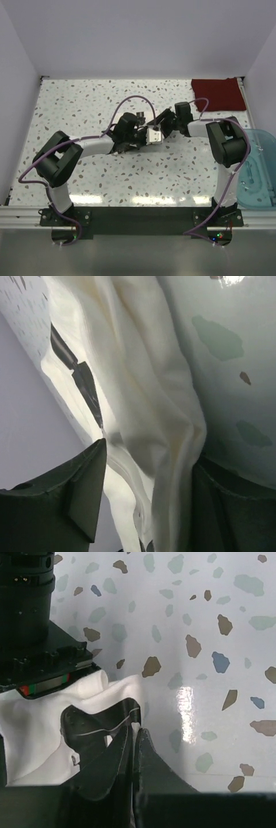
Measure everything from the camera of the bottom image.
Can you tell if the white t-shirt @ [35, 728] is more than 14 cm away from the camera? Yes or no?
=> yes
